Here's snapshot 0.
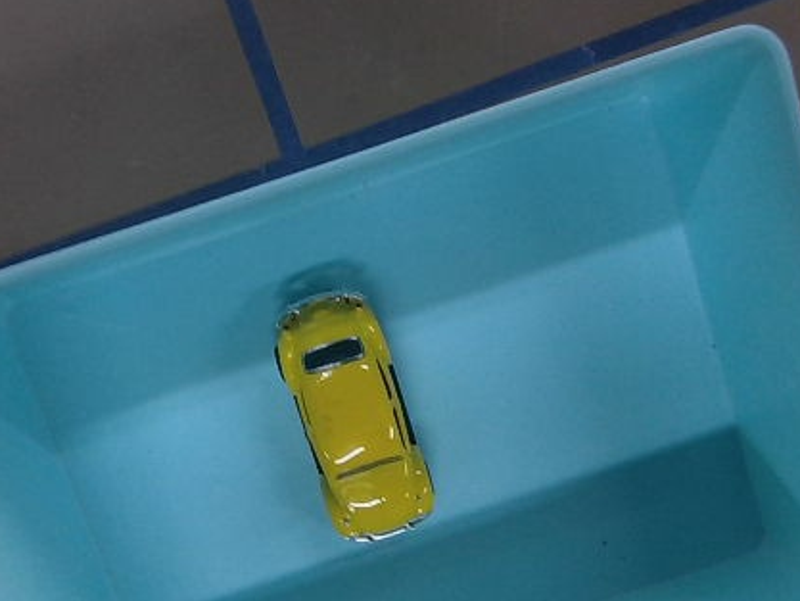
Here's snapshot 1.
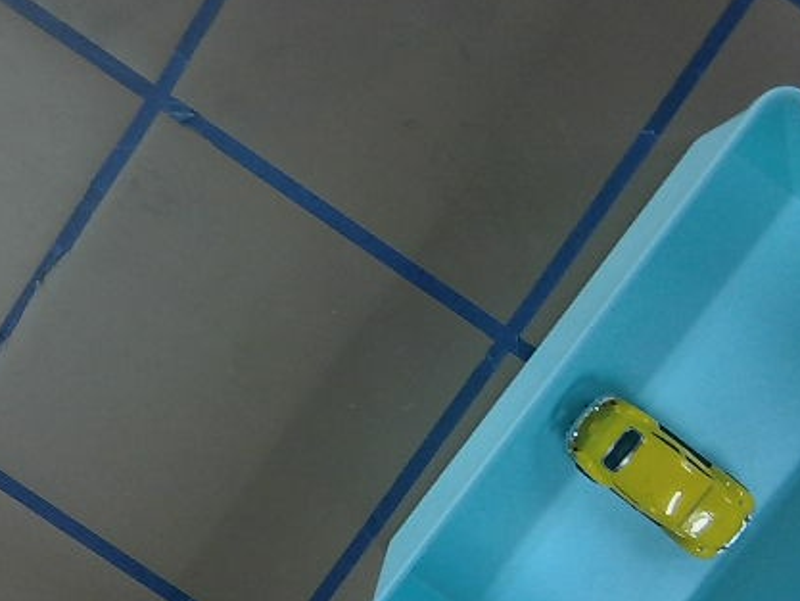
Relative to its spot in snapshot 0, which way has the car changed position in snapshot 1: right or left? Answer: right
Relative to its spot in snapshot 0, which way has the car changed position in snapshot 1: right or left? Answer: right
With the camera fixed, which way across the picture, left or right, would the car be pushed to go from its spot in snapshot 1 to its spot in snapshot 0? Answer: left
